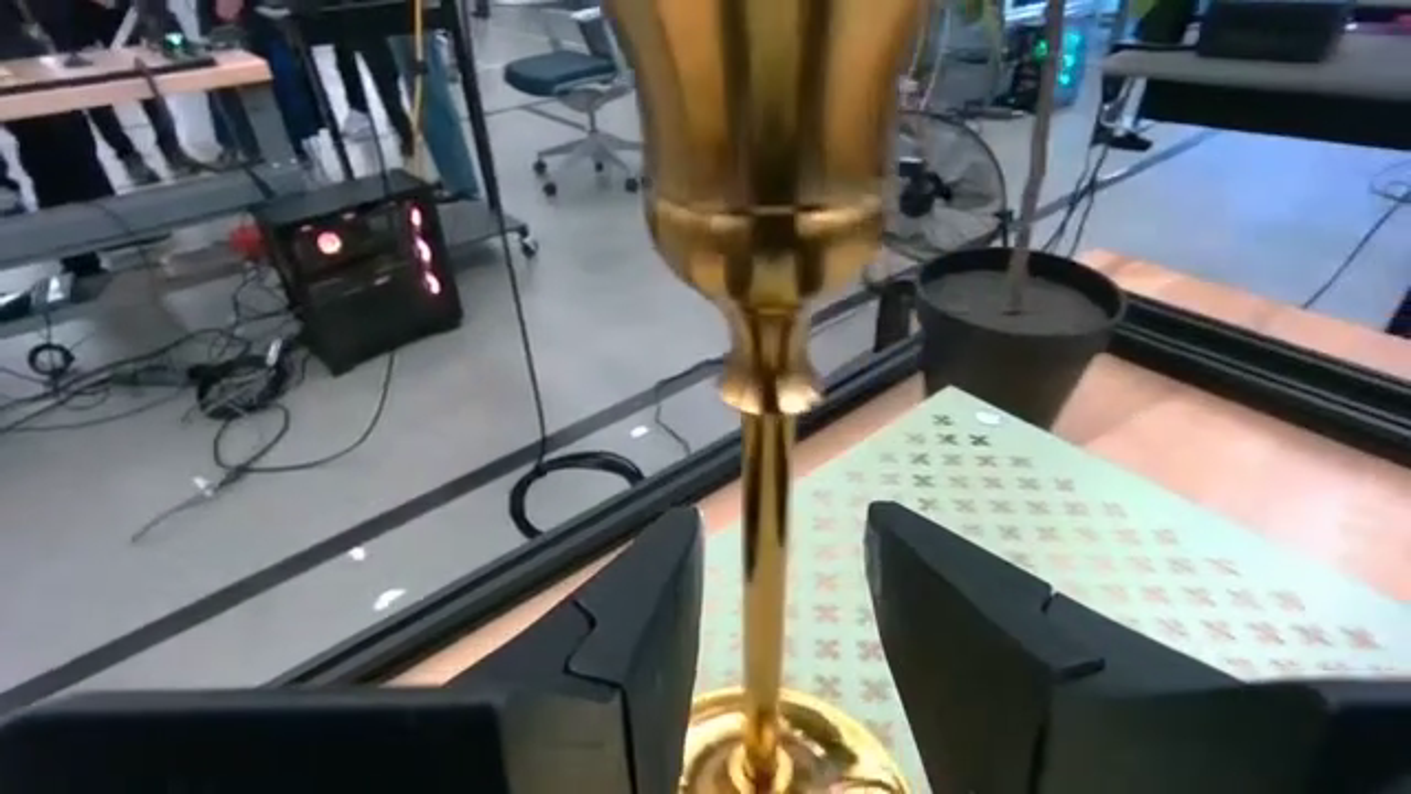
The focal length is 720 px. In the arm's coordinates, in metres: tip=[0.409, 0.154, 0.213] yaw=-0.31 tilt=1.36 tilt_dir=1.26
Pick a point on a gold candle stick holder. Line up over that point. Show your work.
Gold candle stick holder: at (766, 73)
Where the gripper would land: (760, 754)
Error right in the picture: about -0.006 m
Error up in the picture: about -0.015 m (as if seen from straight overhead; perspective puts the point's pixel above the landing spot)
Picture right, in the arm's axes = (cos(yaw), sin(yaw)) = (cos(-0.31), sin(-0.31)) = (0.952, -0.305)
Picture up, in the arm's axes = (-sin(yaw), cos(yaw)) = (0.305, 0.952)
Move = error right * picture right + error up * picture up = -0.006 * (0.952, -0.305) + (-0.015) * (0.305, 0.952) = (-0.010, -0.012) m
Target = tip + move = (0.409, 0.154) + (-0.010, -0.012) = (0.399, 0.142) m
Length of the move = sqrt((-0.010)^2 + (-0.012)^2) = 0.016 m
Lined up before the move (within 0.02 m)? 0.016 < 0.02, so yes
